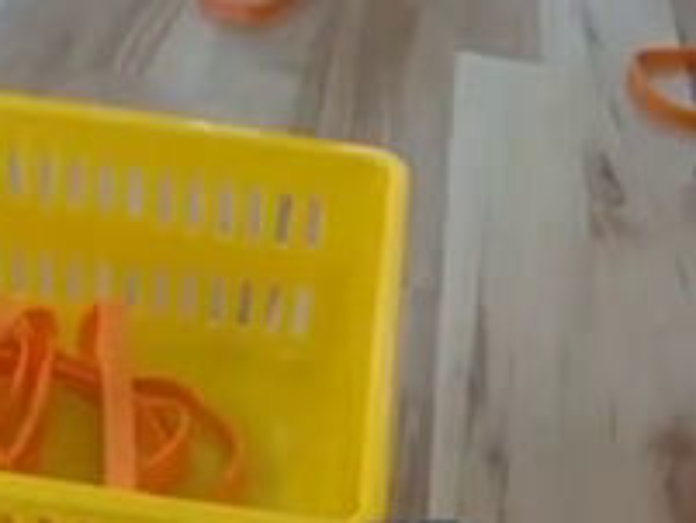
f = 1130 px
Looking through the camera, the surface at (x=309, y=507) is about 24.4cm away.
When the surface at (x=645, y=479) and the surface at (x=683, y=206) are compared by camera distance, the farther is the surface at (x=683, y=206).
The surface at (x=510, y=417) has a depth from the camera of 27.8cm.
The surface at (x=348, y=95) sits 39.2cm from the camera.
Checking the surface at (x=219, y=1) against the surface at (x=528, y=438), the farther from the camera turns out to be the surface at (x=219, y=1).
Going straight from the surface at (x=645, y=479) to the surface at (x=683, y=206) covers 12.4cm.
